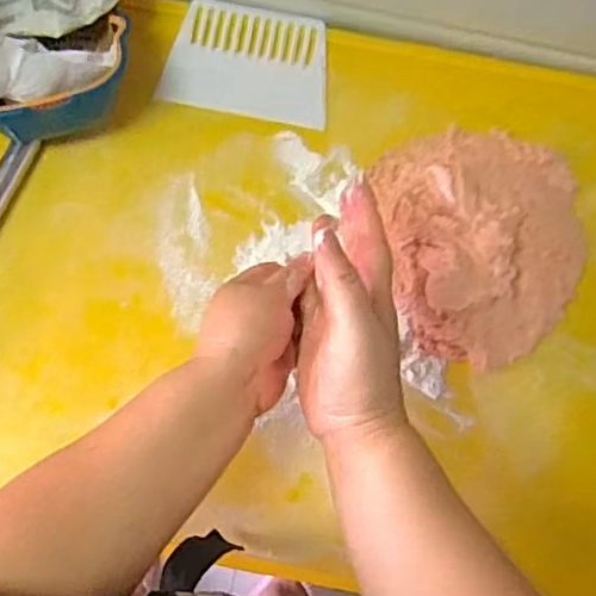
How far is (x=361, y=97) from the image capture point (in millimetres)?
698

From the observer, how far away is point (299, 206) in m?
0.66

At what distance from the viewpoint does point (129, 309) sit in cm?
61.0

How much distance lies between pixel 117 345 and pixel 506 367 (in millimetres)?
343

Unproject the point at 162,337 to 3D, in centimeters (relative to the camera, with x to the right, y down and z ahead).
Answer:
(-12.3, 3.8, 61.9)

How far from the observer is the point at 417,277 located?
24.90 inches

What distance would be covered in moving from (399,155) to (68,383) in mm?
362

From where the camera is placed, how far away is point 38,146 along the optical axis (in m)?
0.62

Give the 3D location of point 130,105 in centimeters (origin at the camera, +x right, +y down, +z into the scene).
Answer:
(-15.7, -17.3, 65.4)

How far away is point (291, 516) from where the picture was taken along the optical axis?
0.58m

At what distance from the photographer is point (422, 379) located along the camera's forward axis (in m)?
0.64

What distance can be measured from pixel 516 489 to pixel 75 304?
42.0cm

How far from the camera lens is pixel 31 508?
1.139 ft

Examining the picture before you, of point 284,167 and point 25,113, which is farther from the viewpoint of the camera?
point 284,167

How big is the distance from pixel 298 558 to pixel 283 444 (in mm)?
98

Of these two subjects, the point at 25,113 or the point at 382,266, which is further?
the point at 25,113

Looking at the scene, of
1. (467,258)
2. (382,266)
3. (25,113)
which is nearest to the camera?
(382,266)

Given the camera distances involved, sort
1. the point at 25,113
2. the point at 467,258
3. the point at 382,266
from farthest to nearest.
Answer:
the point at 467,258
the point at 25,113
the point at 382,266

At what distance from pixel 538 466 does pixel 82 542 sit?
44.0 centimetres

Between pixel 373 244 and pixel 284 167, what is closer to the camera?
pixel 373 244

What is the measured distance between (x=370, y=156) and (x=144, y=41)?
0.23m

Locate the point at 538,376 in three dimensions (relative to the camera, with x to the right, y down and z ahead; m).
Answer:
(0.206, 0.074, 0.658)

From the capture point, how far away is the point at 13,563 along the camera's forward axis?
326 mm
